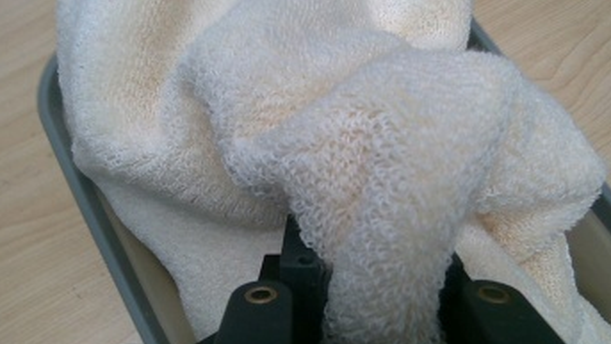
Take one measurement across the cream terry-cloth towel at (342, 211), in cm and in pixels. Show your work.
Actual span ≈ 16.0 cm
Edges: (116, 211), (585, 211)
Apparent span = 585 - 116 = 469 px
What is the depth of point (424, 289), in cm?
7.6
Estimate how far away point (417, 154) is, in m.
0.08
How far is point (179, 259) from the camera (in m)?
0.15
